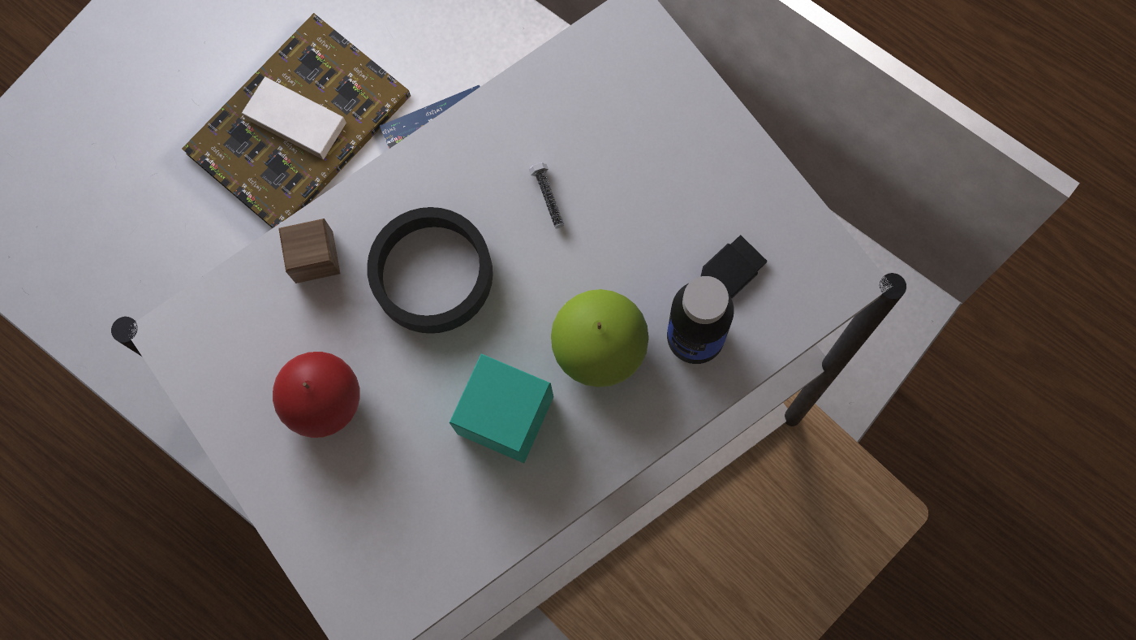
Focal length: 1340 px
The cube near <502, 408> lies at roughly 0.9 m from the camera.
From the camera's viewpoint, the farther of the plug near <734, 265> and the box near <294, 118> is the box.
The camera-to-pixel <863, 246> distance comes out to 1.6 m.
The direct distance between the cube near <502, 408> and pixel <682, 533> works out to 0.7 m.
